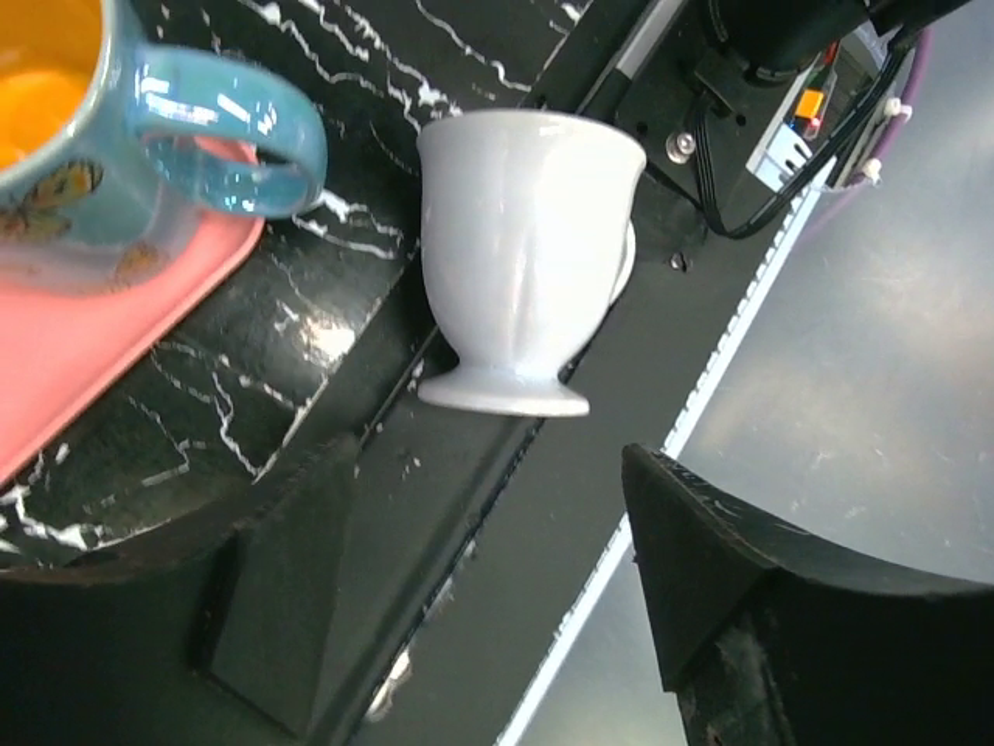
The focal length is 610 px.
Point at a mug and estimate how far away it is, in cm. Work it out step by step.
Position in the image: (530, 190)
Endpoints: (531, 111), (531, 415)
Size in pixels = 415 - 111 = 304 px
Actual size ≈ 9.7 cm
Depth = focal length · actual size / size in pixels = 610 · 9.7 / 304 = 19.5 cm
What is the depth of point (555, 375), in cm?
22.4
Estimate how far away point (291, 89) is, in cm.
15.4
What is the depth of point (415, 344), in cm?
26.0
